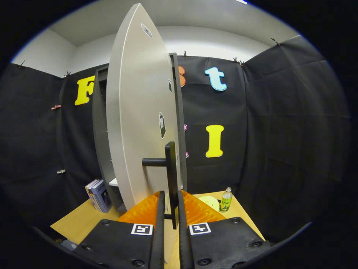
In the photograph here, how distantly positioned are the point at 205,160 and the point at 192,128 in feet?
1.04

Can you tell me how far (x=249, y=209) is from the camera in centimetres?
85.7

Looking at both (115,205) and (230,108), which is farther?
(230,108)

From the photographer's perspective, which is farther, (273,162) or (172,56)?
(273,162)

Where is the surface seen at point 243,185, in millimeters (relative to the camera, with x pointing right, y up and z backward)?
(622, -544, -997)

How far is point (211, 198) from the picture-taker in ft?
2.05

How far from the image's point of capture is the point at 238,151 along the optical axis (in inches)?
39.87

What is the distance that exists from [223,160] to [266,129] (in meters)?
0.47

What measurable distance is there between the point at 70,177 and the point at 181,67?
148.0 cm

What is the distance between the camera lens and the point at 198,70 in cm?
94.6

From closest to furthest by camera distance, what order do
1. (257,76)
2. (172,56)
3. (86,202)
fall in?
(172,56), (86,202), (257,76)

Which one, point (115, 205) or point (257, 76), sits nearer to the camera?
point (115, 205)

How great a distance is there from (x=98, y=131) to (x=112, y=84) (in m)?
0.46

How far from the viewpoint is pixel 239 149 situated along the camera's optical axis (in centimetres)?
101.2

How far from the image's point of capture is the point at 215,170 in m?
1.01

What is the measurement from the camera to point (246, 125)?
1007 millimetres

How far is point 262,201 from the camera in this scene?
751 mm

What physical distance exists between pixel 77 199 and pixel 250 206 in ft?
5.38

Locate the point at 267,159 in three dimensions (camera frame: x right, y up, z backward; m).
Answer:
(0.706, -0.219, -0.807)

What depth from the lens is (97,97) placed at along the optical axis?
447mm

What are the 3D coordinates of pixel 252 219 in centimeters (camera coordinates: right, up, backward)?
(72.9, -90.4, -77.0)

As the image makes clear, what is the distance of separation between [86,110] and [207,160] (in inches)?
44.17

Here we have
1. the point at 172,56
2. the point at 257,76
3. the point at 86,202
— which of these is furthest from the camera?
the point at 257,76
